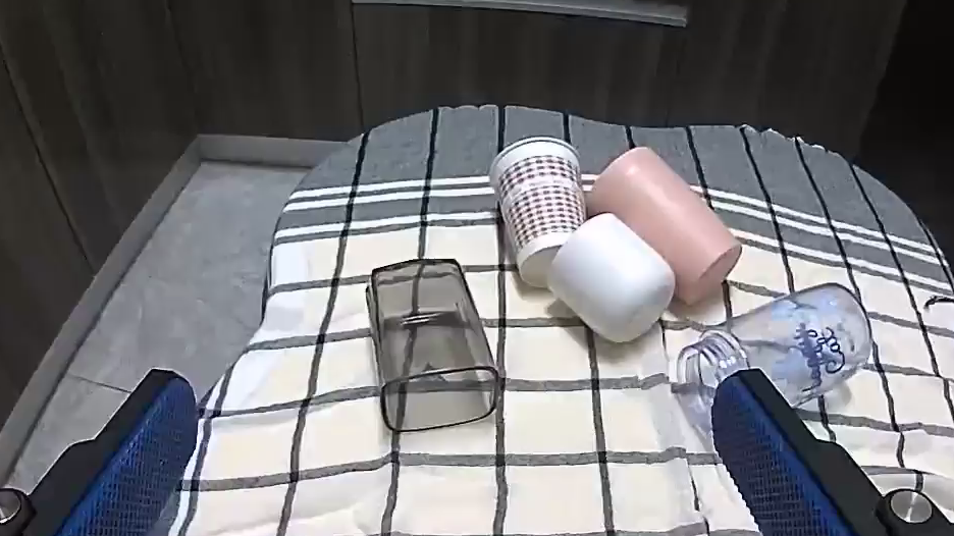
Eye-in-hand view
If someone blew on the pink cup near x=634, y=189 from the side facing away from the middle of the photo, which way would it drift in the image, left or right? left
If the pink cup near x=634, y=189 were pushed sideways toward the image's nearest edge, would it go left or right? right
